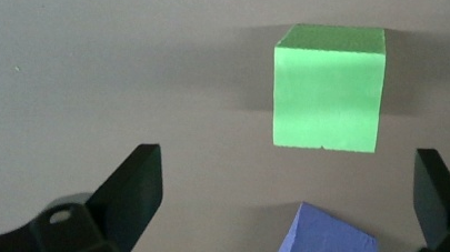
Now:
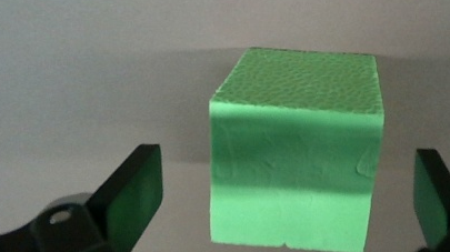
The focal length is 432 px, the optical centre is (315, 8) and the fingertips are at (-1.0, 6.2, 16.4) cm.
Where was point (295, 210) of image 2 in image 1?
[328, 122]
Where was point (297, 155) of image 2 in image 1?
[330, 83]
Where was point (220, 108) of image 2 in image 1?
[281, 50]
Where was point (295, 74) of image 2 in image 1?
[328, 36]
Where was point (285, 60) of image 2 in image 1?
[321, 30]
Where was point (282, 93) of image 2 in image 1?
[320, 44]
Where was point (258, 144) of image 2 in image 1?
[304, 76]
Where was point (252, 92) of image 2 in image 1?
[301, 44]
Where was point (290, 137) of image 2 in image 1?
[325, 70]
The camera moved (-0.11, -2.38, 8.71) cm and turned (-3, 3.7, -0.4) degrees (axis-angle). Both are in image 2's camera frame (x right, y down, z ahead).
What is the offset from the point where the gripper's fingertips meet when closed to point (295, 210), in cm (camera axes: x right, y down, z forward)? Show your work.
Same point in image 1: (328, 122)
Lens distortion: small
Corrected for the turn = (328, 122) rotated by (3, -3.7, 0.4) degrees = (299, 98)
Shift in y = 98 - 210 = -112 px
Pixels from centre = 98 - 8 = 90 px
Depth = (focal length * move down - pixels from centre * move ahead) / shift = (432 * (-2.38) - 90 * 8.71) / (-112) = (-1028.16 - 783.9) / (-112) = -1812.06 / (-112) = 16.2 cm
Right of the camera = (x - centre x) * depth / focal length = (295 - 315) * 16.2 / 432 = -0.8 cm
Down from the camera = (y - centre y) * depth / focal length = (210 - 8) * 16.2 / 432 = 7.6 cm
Offset = (right, down, depth) - fingertips = (-0.8, 7.6, 16.2) - (-1.0, 6.2, 16.4) = (0.2, 1.4, -0.2) cm
Would the fingertips close on that exact spot? maybe
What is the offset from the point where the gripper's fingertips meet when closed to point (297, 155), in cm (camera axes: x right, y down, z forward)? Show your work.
Same point in image 1: (330, 83)
Lens distortion: small
Corrected for the turn = (330, 83) rotated by (3, -3.7, 0.4) degrees = (302, 60)
Shift in y = 60 - 155 = -95 px
Pixels from centre = 60 - 8 = 52 px
Depth = (focal length * move down - pixels from centre * move ahead) / shift = (432 * (-2.38) - 52 * 8.71) / (-95) = (-1028.16 - 452.92) / (-95) = -1481.08 / (-95) = 15.6 cm
Right of the camera = (x - centre x) * depth / focal length = (297 - 315) * 15.6 / 432 = -0.7 cm
Down from the camera = (y - centre y) * depth / focal length = (155 - 8) * 15.6 / 432 = 5.3 cm
Offset = (right, down, depth) - fingertips = (-0.7, 5.3, 15.6) - (-1.0, 6.2, 16.4) = (0.3, -0.9, -0.8) cm
Would the fingertips close on that exact spot? yes
